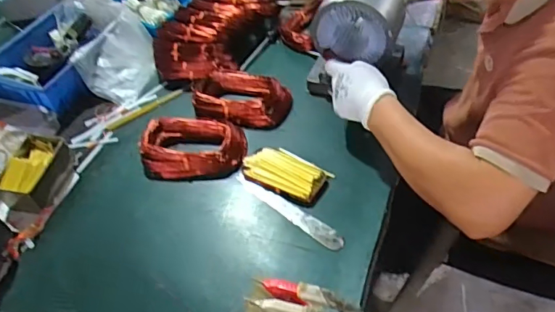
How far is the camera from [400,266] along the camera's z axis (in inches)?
59.50

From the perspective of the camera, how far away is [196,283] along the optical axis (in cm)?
75.9

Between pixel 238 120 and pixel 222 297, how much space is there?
1.236 feet

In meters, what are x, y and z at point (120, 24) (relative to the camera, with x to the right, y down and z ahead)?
(-0.364, -0.307, 1.159)

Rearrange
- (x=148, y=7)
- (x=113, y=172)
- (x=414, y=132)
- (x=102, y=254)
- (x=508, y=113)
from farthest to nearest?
(x=148, y=7) > (x=113, y=172) > (x=102, y=254) > (x=414, y=132) > (x=508, y=113)

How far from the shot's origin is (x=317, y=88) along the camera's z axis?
1.044 metres

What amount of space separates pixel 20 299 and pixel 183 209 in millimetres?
285

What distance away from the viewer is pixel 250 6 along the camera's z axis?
47.99 inches

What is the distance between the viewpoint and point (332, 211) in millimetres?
814

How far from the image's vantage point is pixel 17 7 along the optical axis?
1.400m

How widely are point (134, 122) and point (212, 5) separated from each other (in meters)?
0.341

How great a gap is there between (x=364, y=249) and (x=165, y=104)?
553 mm

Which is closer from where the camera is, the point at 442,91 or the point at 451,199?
the point at 451,199

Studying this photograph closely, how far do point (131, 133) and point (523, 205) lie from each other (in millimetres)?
733

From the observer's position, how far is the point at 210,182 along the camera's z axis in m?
0.909

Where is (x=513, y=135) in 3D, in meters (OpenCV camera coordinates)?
(0.319, -0.028, 0.672)

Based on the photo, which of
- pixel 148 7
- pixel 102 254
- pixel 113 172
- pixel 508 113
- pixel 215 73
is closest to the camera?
pixel 508 113

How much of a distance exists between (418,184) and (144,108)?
0.625 m

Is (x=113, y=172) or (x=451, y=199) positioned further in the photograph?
(x=113, y=172)

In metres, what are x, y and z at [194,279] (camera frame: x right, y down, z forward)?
(-0.127, 0.190, 0.769)

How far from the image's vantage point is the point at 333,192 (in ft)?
2.769

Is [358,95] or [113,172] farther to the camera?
[113,172]

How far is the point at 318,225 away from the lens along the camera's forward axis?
801 mm
